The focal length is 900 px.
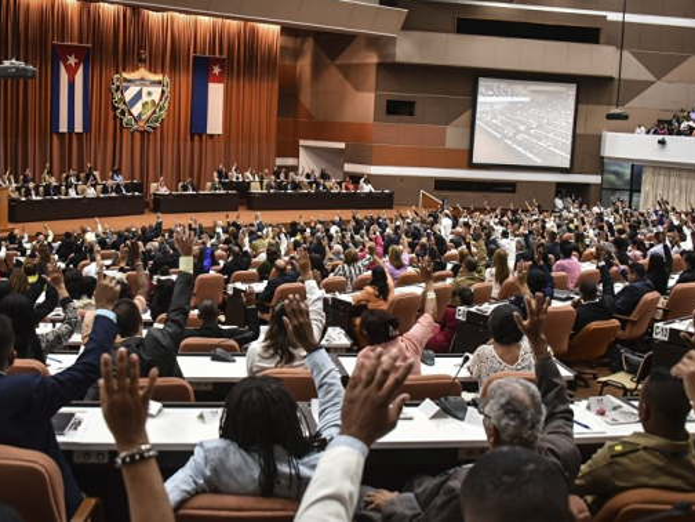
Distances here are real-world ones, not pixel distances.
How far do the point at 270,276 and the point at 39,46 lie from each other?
14.4 metres

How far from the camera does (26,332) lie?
5.53m

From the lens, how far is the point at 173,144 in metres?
25.8

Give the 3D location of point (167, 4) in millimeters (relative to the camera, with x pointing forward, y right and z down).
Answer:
(21726, -4387, -6236)

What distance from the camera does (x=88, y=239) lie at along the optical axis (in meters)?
14.7

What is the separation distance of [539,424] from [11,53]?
2024cm

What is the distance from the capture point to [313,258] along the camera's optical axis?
11.3 m

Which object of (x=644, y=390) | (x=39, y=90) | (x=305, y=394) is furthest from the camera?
(x=39, y=90)

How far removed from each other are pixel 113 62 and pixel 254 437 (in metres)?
22.4

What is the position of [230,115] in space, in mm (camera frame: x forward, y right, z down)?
(26828, -3503, -4372)

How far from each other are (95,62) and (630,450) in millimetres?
22266

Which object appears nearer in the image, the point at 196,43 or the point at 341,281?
the point at 341,281

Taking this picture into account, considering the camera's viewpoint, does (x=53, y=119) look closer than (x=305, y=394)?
No

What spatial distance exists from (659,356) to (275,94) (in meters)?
21.3

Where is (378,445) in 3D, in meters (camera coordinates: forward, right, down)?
(4.22, 0.15, 0.87)

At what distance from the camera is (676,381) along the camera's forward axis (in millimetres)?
3418

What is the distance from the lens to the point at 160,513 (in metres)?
2.07

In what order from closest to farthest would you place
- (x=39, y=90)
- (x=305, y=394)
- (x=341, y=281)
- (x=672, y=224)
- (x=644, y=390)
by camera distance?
(x=644, y=390) → (x=305, y=394) → (x=341, y=281) → (x=672, y=224) → (x=39, y=90)

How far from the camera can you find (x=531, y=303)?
3474mm

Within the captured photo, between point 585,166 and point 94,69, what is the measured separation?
15502 mm

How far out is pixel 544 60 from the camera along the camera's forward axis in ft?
90.4

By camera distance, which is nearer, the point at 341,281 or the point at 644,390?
the point at 644,390

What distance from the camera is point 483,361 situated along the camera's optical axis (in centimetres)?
568
